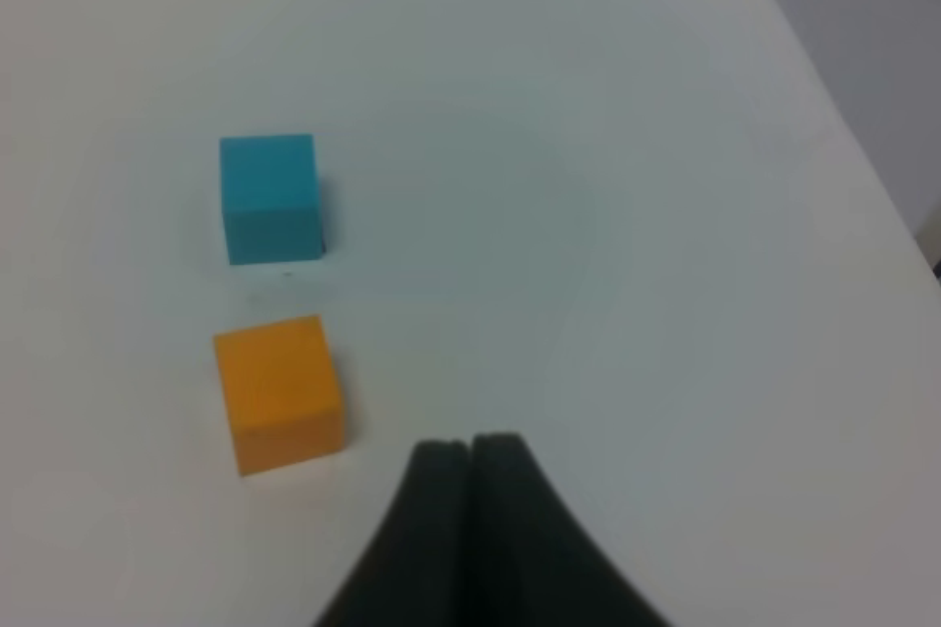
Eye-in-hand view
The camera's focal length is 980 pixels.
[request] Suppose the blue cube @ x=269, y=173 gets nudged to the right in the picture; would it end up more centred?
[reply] Yes.
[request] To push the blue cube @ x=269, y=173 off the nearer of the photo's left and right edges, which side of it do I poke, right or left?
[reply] Right.
